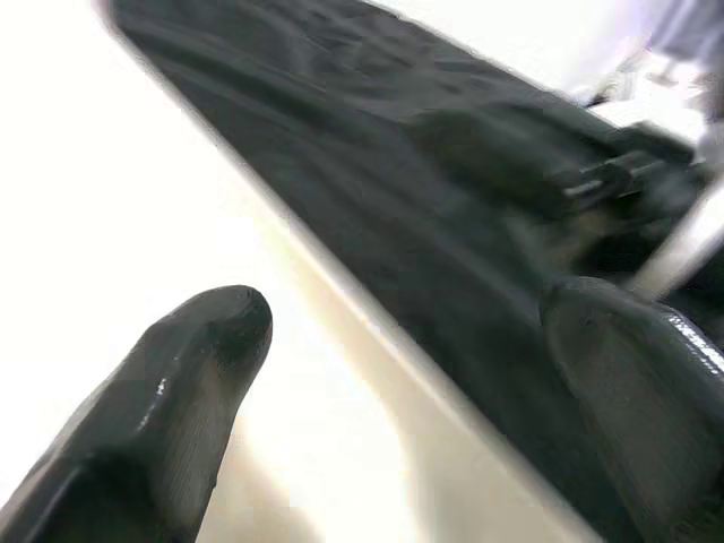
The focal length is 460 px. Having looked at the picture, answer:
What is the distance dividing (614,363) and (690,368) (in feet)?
0.04

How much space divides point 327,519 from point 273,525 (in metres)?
0.01

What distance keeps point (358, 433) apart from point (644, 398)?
8.5 centimetres

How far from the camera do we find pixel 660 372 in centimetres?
6.6

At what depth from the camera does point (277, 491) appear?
0.12m

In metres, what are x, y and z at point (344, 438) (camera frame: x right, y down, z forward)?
(-0.006, 0.049, 0.133)

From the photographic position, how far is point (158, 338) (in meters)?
0.07

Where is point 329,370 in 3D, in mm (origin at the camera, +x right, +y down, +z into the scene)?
(-11, 32, 148)

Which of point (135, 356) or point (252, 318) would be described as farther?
point (252, 318)

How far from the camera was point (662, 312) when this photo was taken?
0.244 ft

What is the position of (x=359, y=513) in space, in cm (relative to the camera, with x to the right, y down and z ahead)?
(-0.2, 6.3, 11.9)

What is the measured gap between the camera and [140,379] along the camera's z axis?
0.06 meters

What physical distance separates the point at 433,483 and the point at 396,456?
1.3 cm

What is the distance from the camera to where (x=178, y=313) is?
0.08 m

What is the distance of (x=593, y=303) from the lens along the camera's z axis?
3.30 inches

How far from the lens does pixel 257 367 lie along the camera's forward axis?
96mm

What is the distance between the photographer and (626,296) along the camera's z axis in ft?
0.27
